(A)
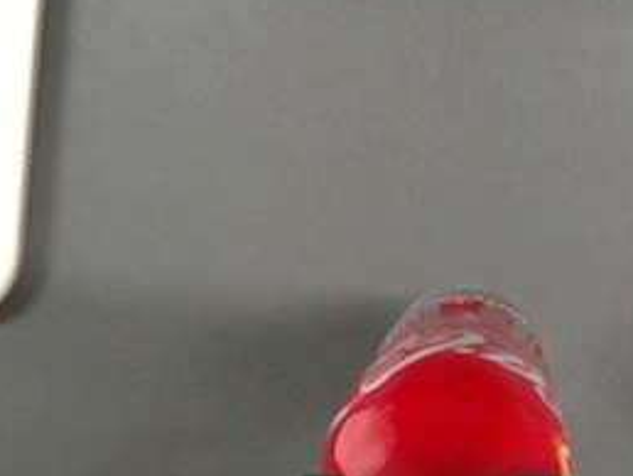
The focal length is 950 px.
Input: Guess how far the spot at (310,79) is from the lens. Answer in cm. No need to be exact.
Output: 41
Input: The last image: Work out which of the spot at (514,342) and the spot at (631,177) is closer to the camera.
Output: spot at (514,342)
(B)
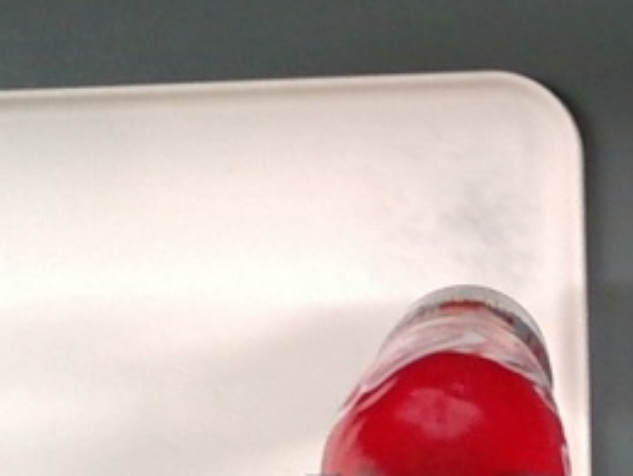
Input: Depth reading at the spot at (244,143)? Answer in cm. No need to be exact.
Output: 40
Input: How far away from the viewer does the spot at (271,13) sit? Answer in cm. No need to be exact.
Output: 39
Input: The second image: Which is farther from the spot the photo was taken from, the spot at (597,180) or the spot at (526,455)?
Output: spot at (597,180)
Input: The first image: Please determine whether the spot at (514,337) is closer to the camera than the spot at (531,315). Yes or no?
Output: yes
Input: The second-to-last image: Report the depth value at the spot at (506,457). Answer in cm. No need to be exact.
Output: 16
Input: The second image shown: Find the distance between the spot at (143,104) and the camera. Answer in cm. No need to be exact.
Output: 41
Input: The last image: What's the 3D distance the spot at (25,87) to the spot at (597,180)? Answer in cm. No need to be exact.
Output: 24
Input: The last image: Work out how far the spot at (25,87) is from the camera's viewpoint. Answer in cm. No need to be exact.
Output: 42
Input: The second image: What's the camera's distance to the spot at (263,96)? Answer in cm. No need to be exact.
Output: 40
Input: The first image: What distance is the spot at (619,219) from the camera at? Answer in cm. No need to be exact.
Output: 39
